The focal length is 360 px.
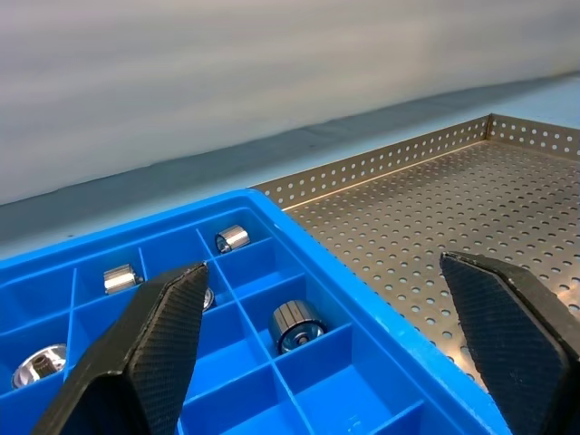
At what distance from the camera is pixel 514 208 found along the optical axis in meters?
0.382

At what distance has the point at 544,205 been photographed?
1.247 ft

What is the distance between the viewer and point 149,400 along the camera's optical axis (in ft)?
0.216

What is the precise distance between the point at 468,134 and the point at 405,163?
0.135 metres

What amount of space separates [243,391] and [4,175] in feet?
1.860

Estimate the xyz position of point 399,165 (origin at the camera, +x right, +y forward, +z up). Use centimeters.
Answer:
(15.6, 51.0, 7.9)

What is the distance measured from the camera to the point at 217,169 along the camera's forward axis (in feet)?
1.960

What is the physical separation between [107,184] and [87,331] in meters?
0.389

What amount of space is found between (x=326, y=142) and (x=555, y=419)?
0.620 m

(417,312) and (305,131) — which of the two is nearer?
(417,312)

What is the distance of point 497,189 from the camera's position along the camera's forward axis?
16.72 inches

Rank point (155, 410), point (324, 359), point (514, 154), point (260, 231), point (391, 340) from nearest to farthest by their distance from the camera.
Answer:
point (155, 410)
point (391, 340)
point (324, 359)
point (260, 231)
point (514, 154)

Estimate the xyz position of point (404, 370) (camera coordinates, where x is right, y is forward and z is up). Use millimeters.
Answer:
(58, 179, -76)

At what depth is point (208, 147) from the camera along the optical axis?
689 mm

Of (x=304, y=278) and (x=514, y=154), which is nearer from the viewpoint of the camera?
(x=304, y=278)

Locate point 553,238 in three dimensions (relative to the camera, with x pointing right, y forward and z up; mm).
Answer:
(246, 329, -17)

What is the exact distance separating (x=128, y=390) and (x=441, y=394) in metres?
0.145

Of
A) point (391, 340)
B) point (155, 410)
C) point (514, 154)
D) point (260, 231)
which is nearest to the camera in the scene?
point (155, 410)

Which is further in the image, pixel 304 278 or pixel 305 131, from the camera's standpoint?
pixel 305 131

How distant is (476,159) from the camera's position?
0.510 meters

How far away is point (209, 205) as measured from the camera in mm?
345

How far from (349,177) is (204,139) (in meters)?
0.329

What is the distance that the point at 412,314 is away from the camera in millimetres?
270
